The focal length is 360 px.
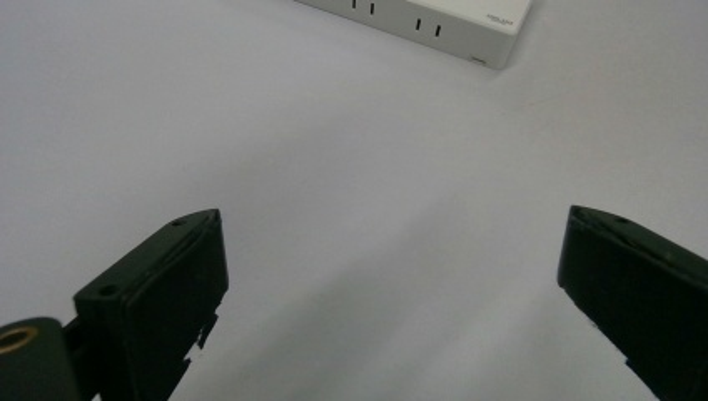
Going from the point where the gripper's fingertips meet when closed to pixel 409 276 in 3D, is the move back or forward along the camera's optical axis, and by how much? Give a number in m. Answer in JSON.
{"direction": "forward", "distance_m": 0.036}

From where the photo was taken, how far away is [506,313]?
0.471ft

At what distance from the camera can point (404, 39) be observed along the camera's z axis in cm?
22.9

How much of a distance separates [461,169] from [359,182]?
0.05 metres

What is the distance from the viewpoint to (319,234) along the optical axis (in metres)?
0.16

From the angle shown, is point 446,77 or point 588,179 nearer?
point 588,179

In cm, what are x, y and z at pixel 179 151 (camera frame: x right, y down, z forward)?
(-8.7, -2.5, 17.9)

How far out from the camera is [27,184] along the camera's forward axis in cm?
16.7

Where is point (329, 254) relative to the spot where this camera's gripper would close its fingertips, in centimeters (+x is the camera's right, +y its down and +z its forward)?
(-2.0, 1.5, 4.0)

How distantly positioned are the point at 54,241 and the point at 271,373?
0.362 feet

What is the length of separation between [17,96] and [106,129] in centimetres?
5.9

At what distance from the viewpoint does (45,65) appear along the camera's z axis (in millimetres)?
207

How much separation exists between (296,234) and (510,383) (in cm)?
10.0

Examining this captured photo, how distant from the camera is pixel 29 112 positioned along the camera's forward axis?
189 millimetres

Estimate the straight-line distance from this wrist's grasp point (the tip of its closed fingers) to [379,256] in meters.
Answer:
0.04

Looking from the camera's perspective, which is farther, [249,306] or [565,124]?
[565,124]

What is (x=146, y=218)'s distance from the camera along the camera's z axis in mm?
160

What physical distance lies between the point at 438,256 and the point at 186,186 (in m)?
0.12

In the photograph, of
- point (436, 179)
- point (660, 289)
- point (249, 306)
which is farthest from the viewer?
point (436, 179)

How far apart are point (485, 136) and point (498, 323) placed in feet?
0.32

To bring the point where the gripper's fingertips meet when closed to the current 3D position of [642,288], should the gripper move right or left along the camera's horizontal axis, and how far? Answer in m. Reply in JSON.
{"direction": "right", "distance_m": 0.046}

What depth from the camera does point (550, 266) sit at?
154 mm

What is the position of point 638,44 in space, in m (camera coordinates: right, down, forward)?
(0.187, -0.103, 0.237)

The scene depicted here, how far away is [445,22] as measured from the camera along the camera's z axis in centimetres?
20.9

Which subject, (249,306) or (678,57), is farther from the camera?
(678,57)

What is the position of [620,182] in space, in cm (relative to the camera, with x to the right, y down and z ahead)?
(13.2, -0.9, 17.8)

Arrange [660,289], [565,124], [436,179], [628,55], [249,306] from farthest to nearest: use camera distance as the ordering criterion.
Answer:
[628,55], [565,124], [436,179], [249,306], [660,289]
